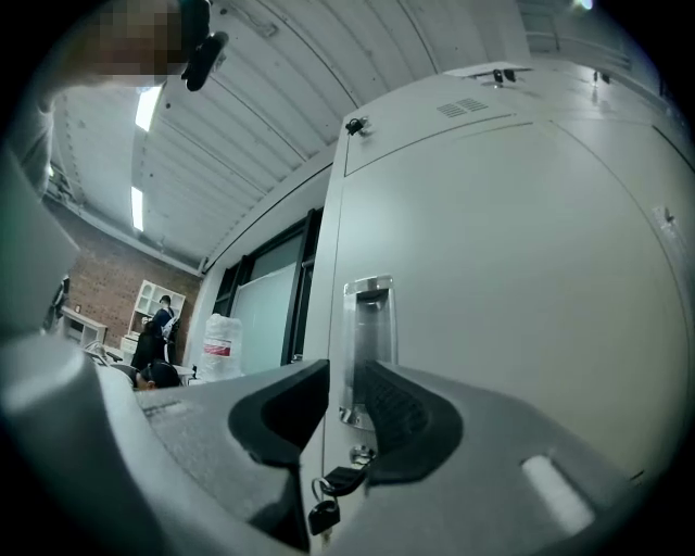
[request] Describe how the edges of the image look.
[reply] The corners are black and the view is curved, as with a fisheye lens.
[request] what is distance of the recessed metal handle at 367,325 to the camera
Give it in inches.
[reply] 4.8
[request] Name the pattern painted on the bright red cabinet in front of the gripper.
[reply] The cabinet in front of the gripper is plain and pale, not bright red or patterned.
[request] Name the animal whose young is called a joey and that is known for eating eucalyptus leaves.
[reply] koala
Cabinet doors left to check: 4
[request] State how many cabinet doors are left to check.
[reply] 4 cabinet doors
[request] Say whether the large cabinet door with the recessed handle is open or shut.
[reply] shut
